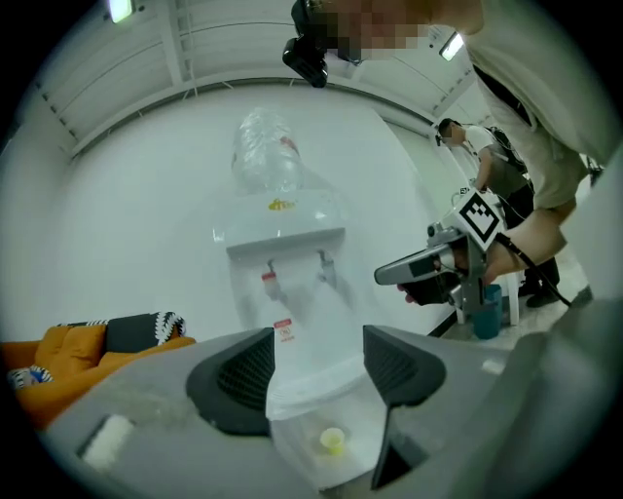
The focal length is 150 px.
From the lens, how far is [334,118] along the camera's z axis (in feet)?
3.842

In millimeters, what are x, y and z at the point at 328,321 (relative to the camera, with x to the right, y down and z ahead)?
(67, 307, 608)

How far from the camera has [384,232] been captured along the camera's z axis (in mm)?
820

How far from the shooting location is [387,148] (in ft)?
3.904

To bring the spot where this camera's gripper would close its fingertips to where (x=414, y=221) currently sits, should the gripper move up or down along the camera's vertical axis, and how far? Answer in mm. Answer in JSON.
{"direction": "up", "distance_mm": 265}

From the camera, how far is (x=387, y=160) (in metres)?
1.109

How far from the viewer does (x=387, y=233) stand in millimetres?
824

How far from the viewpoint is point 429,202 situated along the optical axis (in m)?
1.070

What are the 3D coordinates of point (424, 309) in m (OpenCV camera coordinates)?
(0.660, 0.344, 0.714)

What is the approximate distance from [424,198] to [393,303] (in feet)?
3.293

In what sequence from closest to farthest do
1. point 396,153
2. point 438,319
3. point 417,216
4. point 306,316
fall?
point 306,316 < point 438,319 < point 417,216 < point 396,153

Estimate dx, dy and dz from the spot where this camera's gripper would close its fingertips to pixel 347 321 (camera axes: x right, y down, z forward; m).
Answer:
(0.146, 0.264, 0.513)

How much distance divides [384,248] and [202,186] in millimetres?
1074

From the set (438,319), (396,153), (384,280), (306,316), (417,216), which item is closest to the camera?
(384,280)

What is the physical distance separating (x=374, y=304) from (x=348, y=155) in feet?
3.428

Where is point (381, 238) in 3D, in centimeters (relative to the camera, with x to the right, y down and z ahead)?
(39.1, -7.5, 80.1)

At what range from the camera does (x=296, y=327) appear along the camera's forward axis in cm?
57.3

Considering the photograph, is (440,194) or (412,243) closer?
(412,243)

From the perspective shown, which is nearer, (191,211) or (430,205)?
(191,211)

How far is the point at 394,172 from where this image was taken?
107.0cm

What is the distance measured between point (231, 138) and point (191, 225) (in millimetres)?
717

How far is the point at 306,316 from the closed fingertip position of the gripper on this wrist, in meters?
0.535

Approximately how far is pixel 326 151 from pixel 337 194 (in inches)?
16.05

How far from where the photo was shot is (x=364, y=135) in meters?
1.165

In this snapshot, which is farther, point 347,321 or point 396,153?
point 396,153

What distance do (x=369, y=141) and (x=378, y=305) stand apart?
4.591 feet

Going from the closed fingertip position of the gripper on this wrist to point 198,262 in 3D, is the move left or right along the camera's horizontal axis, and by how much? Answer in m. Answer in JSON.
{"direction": "left", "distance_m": 0.516}
